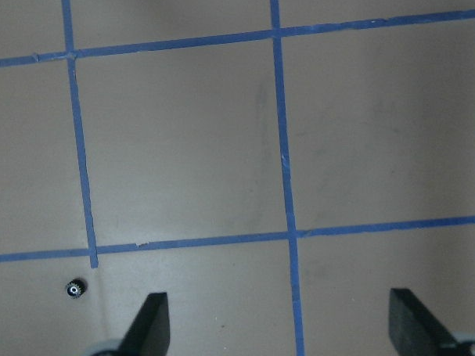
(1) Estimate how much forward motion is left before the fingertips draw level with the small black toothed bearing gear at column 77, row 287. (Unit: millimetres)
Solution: Roughly 274mm
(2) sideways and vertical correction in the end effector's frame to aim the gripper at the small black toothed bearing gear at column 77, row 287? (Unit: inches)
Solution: Left 8.8in, down 4.7in
